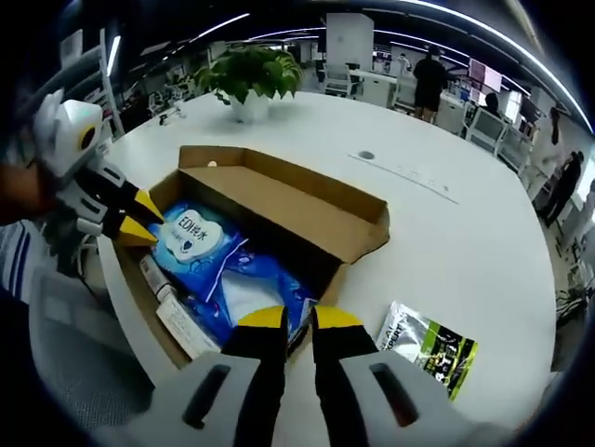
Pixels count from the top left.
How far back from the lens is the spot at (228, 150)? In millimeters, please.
351

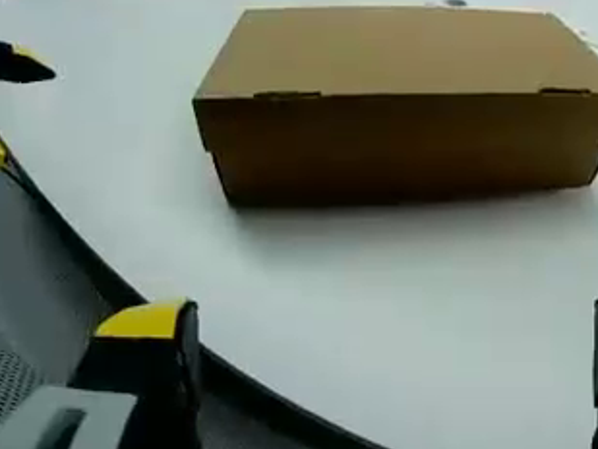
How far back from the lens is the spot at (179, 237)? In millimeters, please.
292

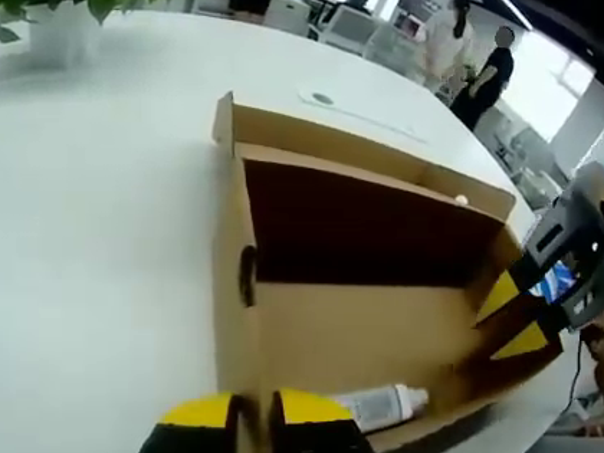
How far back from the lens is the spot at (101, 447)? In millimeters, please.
105

